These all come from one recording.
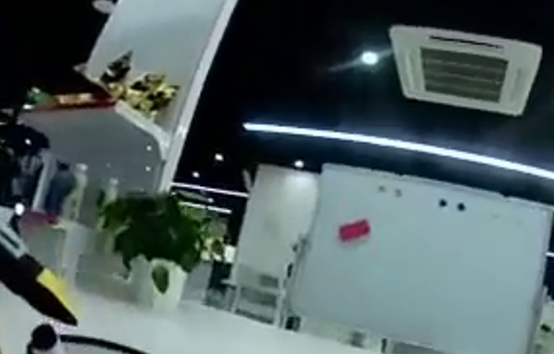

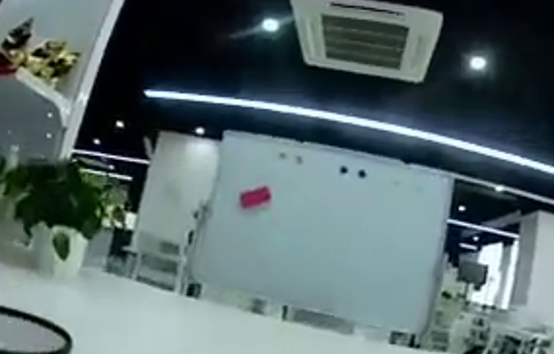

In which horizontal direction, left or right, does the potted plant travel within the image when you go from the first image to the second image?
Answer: Left.
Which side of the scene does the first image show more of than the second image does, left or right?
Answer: Left.
